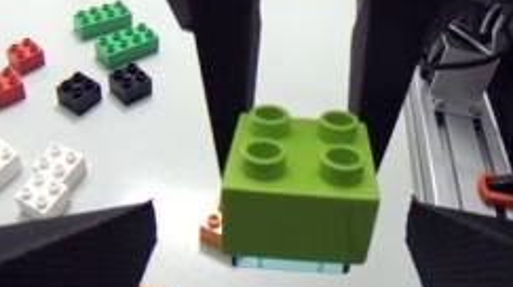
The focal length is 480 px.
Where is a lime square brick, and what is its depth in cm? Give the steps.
Location: (302, 188)
Edge pixels: (225, 178), (376, 191)
Size in pixels = √((376 - 225)² + (191 - 178)²) = 152 px
Physical size ≈ 3.2 cm
Depth = focal length · physical size / size in pixels = 480 · 3.2 / 152 = 10.1 cm
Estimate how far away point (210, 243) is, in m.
0.337
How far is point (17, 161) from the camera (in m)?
0.348
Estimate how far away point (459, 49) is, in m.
0.422
